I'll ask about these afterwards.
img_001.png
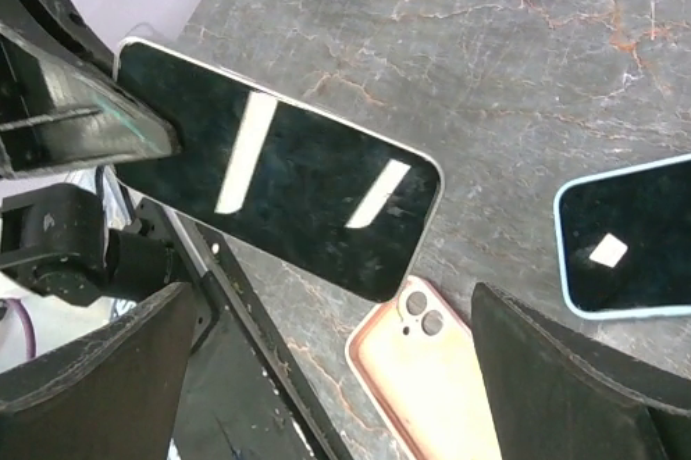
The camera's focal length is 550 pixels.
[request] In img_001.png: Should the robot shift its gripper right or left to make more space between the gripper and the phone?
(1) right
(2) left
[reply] 2
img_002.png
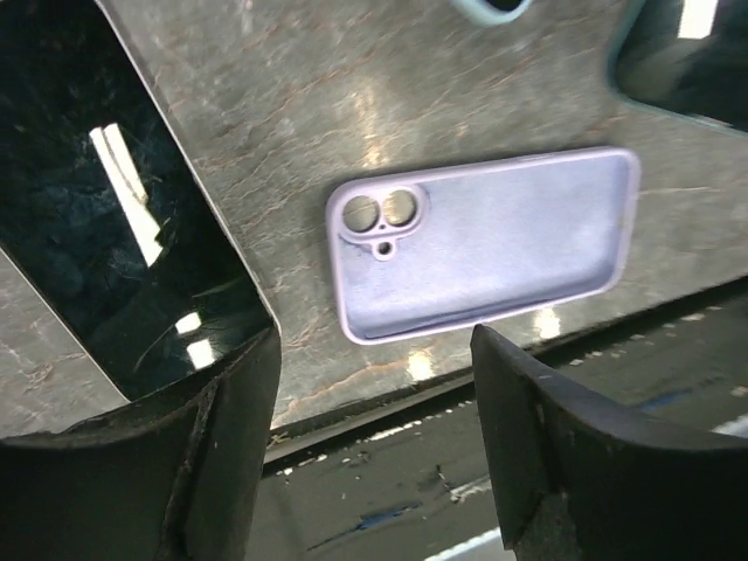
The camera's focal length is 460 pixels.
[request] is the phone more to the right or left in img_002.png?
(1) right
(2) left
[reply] 2
